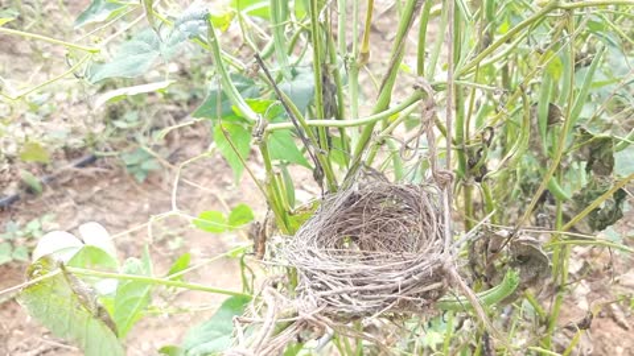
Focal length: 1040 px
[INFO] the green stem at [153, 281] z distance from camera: 509 millimetres.
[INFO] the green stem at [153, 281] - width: 3 millimetres.
